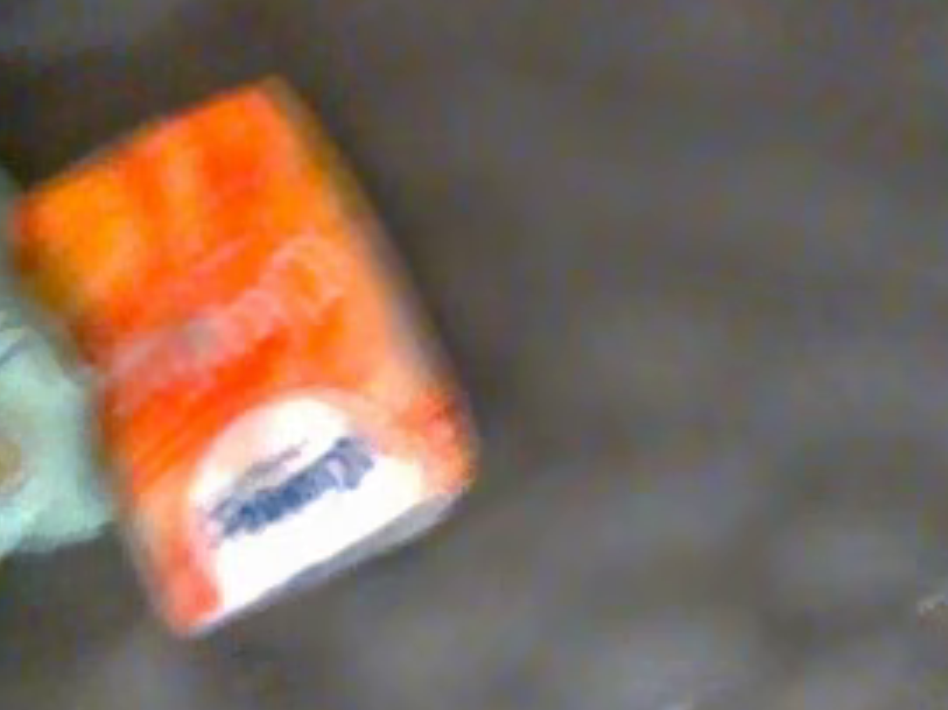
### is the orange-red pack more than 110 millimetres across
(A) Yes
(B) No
(B)

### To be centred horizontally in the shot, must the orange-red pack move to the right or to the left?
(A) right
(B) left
(A)

